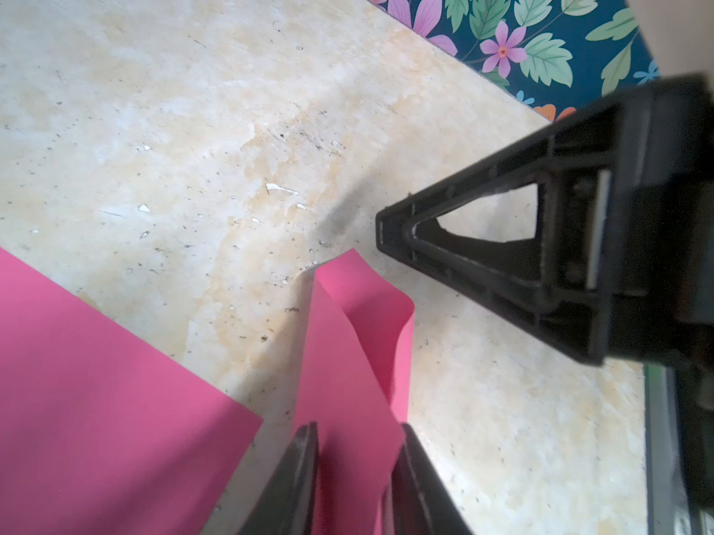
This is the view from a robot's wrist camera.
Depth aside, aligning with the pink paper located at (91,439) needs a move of 0.099 m left and 0.015 m down.
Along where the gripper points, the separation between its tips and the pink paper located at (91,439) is 0.010 m.
